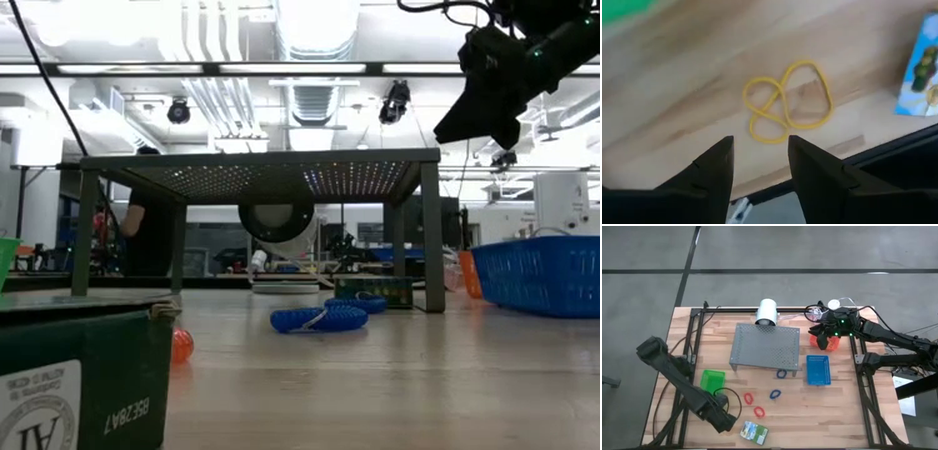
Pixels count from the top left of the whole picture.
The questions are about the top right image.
- In your own frame, how far and which ways do you need to move to touch the green-and-yellow crayon box at x=934, y=67 (cm)? Digits only. Positive means left and up and forward.
= -11.4, 3.1, 4.4
